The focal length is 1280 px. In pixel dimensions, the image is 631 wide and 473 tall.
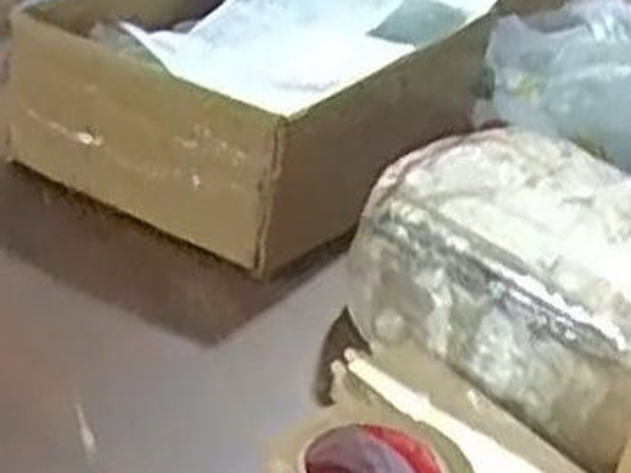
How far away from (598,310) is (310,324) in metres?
0.188

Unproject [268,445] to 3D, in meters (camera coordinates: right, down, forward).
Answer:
(-0.026, 0.114, 0.701)

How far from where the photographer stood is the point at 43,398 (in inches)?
29.21

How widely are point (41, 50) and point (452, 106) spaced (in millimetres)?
306

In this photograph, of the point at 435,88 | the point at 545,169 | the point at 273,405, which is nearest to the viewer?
the point at 273,405

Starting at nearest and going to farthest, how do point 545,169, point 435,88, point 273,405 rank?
point 273,405 < point 545,169 < point 435,88

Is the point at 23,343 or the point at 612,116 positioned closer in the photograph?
the point at 23,343

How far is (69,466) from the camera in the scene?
27.91 inches

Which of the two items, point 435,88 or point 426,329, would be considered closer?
point 426,329

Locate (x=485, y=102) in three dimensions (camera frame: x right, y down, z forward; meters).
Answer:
(0.133, -0.104, 1.006)

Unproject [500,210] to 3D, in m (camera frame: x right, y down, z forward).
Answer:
(0.112, -0.016, 0.785)

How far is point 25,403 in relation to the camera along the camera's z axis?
737 millimetres

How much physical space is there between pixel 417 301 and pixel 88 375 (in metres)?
0.201

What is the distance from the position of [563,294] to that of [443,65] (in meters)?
0.271

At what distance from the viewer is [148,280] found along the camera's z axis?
861 mm

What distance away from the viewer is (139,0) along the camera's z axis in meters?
0.994

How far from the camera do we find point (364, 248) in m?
0.787

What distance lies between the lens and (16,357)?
768 millimetres

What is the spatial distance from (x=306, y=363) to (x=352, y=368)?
0.038m

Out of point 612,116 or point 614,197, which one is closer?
point 614,197

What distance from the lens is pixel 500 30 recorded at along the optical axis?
98.9cm

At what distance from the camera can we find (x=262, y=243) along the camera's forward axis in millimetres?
849

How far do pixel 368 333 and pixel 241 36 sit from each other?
296 mm
